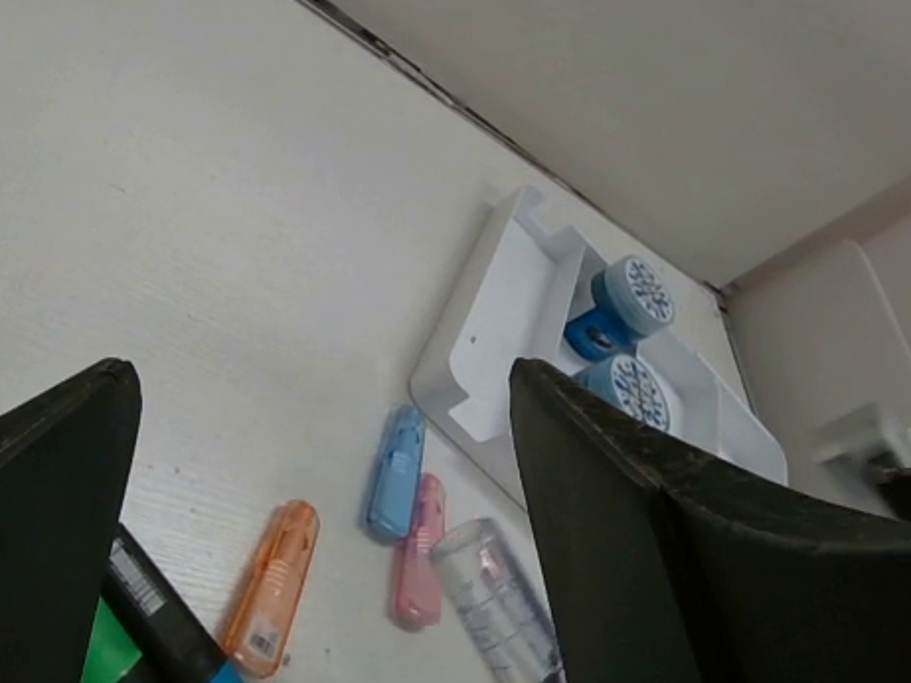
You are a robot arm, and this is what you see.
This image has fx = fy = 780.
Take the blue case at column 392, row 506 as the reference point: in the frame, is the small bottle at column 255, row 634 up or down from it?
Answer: Down.
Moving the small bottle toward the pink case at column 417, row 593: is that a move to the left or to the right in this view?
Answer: Right.
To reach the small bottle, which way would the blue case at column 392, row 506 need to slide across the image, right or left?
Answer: Left.
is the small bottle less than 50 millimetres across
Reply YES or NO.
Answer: YES.
